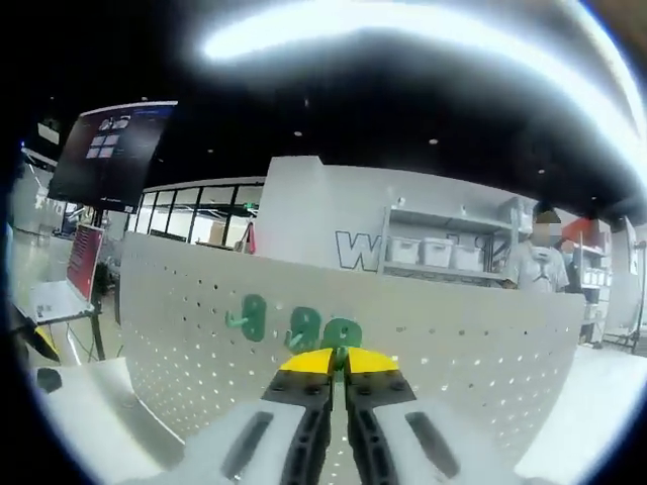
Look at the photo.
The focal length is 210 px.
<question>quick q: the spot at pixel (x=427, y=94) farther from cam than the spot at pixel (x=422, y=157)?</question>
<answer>Nope</answer>
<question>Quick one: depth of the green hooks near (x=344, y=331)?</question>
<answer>~0.16 m</answer>
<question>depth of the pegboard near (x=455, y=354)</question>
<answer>~0.14 m</answer>
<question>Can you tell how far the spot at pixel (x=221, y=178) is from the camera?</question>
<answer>~3.86 m</answer>
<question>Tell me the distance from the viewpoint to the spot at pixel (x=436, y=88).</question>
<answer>~1.39 m</answer>
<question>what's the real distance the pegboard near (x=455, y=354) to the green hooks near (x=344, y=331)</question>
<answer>~0.10 m</answer>
